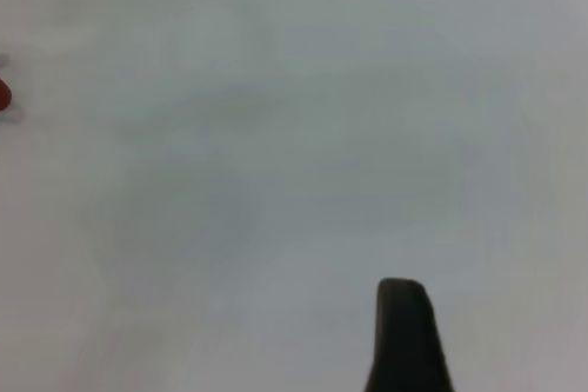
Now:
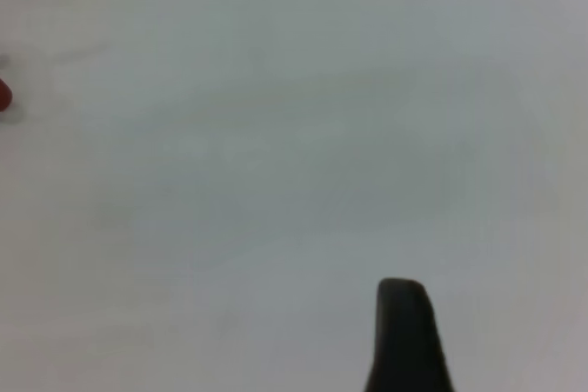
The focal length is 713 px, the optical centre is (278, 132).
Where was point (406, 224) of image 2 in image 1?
[406, 224]
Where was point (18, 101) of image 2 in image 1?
[17, 101]
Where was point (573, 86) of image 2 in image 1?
[573, 86]
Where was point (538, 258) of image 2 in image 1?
[538, 258]
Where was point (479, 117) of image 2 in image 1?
[479, 117]
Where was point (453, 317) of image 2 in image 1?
[453, 317]
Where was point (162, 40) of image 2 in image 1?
[162, 40]
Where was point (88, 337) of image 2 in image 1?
[88, 337]
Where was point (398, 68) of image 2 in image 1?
[398, 68]
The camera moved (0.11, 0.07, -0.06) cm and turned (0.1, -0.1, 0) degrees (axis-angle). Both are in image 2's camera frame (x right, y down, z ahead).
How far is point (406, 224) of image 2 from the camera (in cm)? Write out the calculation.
Same point in image 1: (406, 224)
Lens distortion: small
Without the rotation = (406, 224) rotated by (-0.1, 0.1, 0) degrees = (407, 225)
Shift in x = 407 - 406 = 1 px, too small to triangulate
Depth ≈ 50.4 cm
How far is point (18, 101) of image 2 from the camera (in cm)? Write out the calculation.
Same point in image 1: (17, 101)
Lens distortion: small
Without the rotation = (17, 101) rotated by (-0.1, 0.1, 0) degrees = (18, 102)
Shift in y = 102 - 101 = 1 px, too small to triangulate
Depth ≈ 57.0 cm
